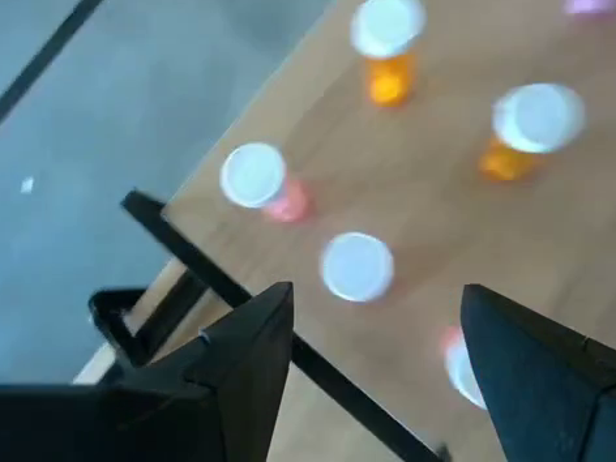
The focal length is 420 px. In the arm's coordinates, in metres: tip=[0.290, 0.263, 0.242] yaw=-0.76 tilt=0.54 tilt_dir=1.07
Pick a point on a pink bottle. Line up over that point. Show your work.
Pink bottle: pixel (259, 187)
Where the gripper would land: (400, 305)
Error right in the image ~ -0.054 m
Error up in the image ~ 0.047 m
Image right, in the arm's axes = (cos(yaw), sin(yaw)) = (cos(-0.76), sin(-0.76)) = (0.725, -0.689)
Image up, in the arm's axes = (-sin(yaw), cos(yaw)) = (0.689, 0.725)
Move = error right * image right + error up * image up = -0.054 * (0.725, -0.689) + 0.047 * (0.689, 0.725) = (-0.007, 0.071) m
New position = tip + move = (0.290, 0.263) + (-0.007, 0.071) = (0.283, 0.334) m
Distance to move = sqrt((-0.007)**2 + 0.071**2) = 0.071 m
Lined up to begin with (within 0.02 m)? 0.071 >= 0.02, so no
